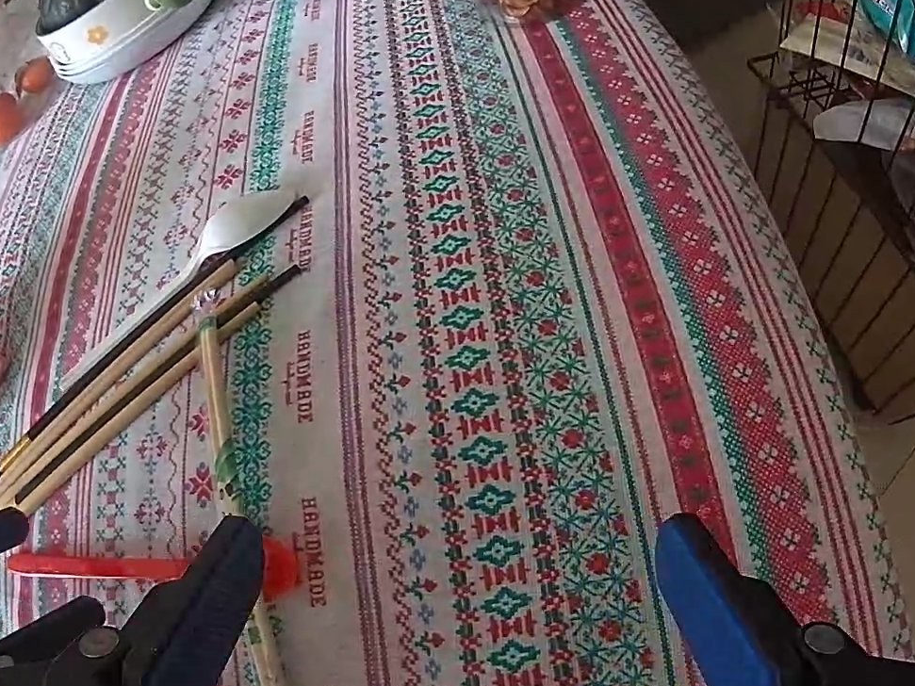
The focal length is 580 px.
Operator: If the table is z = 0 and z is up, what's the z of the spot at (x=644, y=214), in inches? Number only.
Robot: 0
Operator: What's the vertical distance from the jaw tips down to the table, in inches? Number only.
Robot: 2
